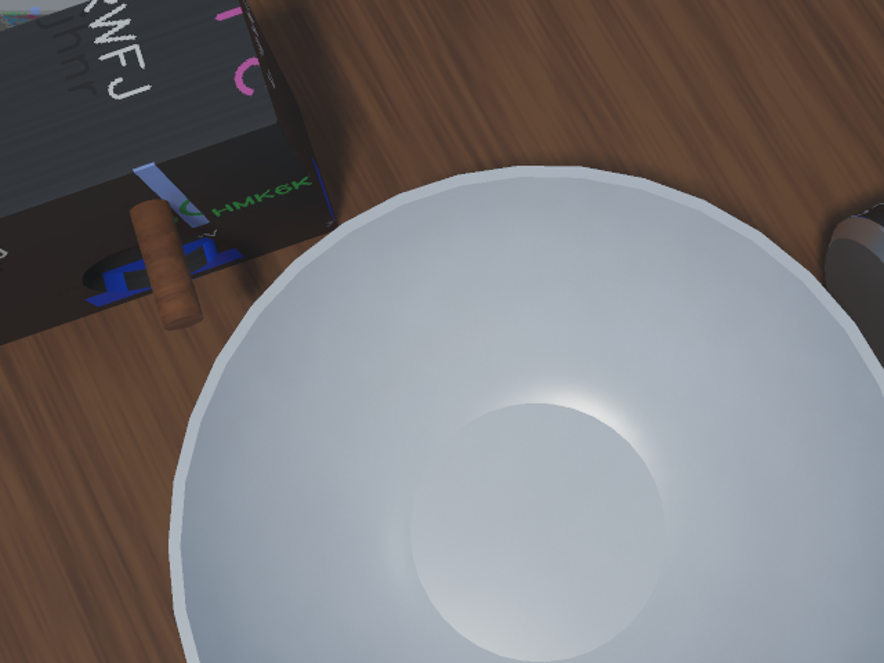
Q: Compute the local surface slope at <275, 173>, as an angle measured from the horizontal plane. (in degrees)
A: 90
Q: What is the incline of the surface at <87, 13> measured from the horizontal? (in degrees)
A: 0
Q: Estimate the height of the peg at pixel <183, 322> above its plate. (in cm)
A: 3.1
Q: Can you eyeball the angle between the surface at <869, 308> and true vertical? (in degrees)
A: 0
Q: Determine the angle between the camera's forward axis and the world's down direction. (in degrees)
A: 11
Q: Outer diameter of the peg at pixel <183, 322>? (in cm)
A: 1.0
